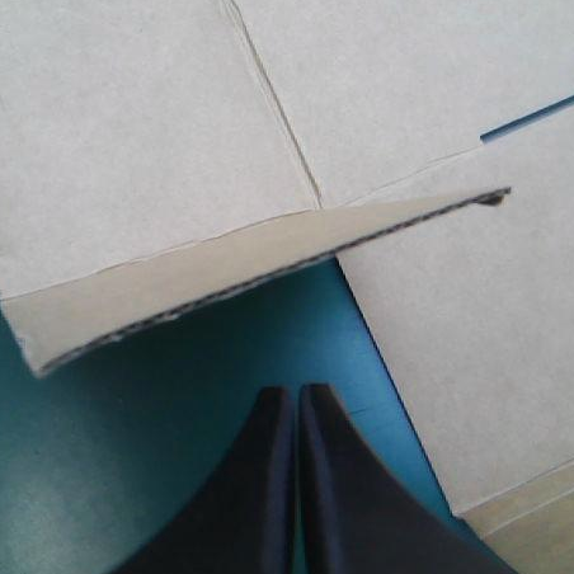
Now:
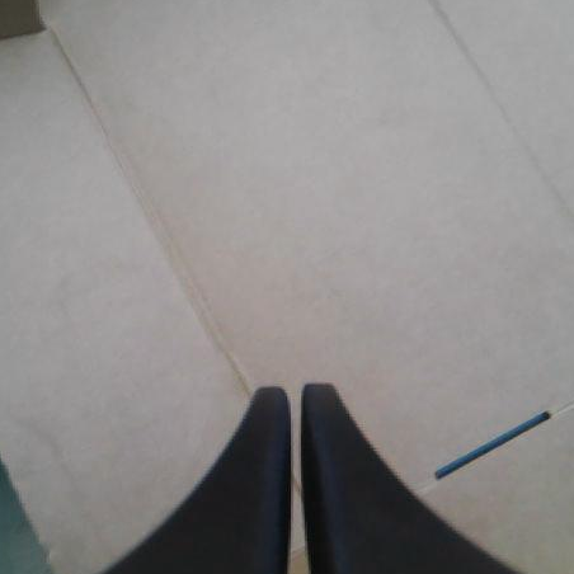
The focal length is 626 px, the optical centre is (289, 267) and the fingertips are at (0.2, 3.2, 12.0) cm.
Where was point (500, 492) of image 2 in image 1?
[570, 161]
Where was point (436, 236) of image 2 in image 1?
out of view
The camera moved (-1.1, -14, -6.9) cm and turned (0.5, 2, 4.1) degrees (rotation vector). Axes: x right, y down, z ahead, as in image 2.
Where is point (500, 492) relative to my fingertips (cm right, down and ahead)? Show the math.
In image 1: (570, 161)
Lens distortion: small
Corrected for the turn = (570, 161) rotated by (-0.5, -2, -4.1) degrees = (536, 149)
Disparity in y = 149 - 492 = -343 px
Pixels from centre = 149 - 267 = -118 px
Depth = (focal length * move down - pixels from centre * move ahead) / disparity = (626 * (-14) - (-118) * (-6.9)) / (-343) = (-8764 - 814.2) / (-343) = -9578.2 / (-343) = 27.9 cm
Right of the camera: about 9.3 cm
Down from the camera: about 9.9 cm
Offset = (right, down, depth) - fingertips = (9.3, 9.9, 27.9) - (0.2, 3.2, 12.0) = (9.1, 6.7, 15.9) cm
Is that point where the fingertips would close? no
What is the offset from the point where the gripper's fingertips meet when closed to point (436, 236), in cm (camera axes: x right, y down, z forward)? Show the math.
In image 1: out of view, so can't triangulate
Depth: about 30.3 cm
Right of the camera = (x - centre x) * depth / focal length = (436 - 289) * 30.3 / 626 = 7.1 cm
Down from the camera = (y - centre y) * depth / focal length = (236 - 267) * 30.3 / 626 = -1.5 cm
Offset = (right, down, depth) - fingertips = (7.1, -1.5, 30.3) - (0.2, 3.2, 12.0) = (6.9, -4.7, 18.3) cm
Is that point where the fingertips would close? no
